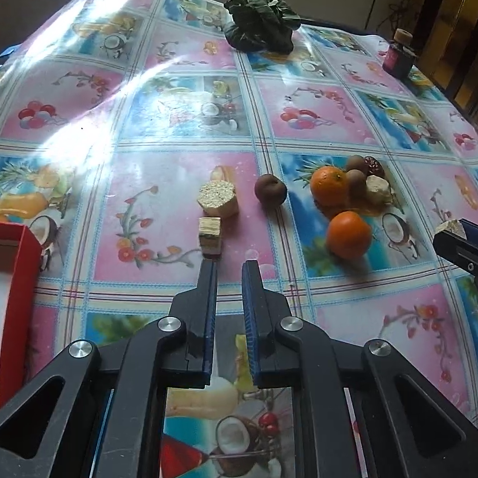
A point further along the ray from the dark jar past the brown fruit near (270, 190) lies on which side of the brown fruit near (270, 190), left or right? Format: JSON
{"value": "left"}
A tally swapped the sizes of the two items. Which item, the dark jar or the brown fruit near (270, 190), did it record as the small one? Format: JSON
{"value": "the dark jar"}
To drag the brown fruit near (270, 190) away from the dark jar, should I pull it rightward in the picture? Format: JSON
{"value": "no"}
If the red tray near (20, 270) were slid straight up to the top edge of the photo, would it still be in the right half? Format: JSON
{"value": "no"}
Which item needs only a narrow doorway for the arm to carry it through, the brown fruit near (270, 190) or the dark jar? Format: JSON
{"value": "the brown fruit"}
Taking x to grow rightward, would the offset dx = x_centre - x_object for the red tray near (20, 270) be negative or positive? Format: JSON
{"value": "positive"}
